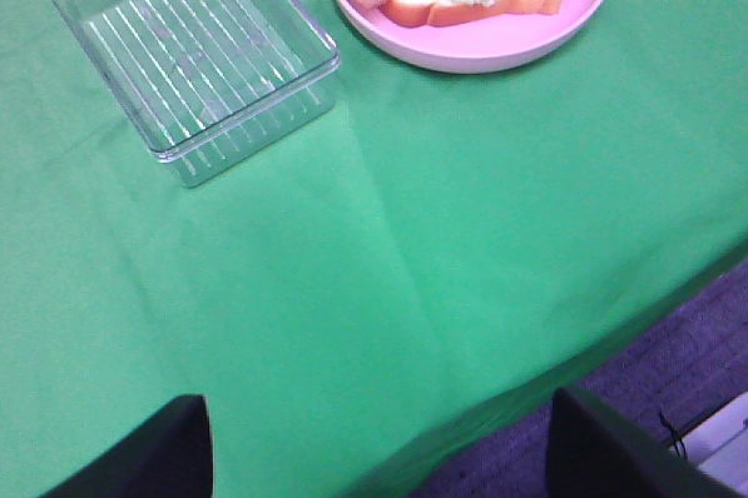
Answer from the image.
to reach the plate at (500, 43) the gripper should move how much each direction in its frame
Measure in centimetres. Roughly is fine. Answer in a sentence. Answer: To touch the plate, the robot must shift its gripper 9 centimeters to the right, 7 centimeters up and 38 centimeters forward.
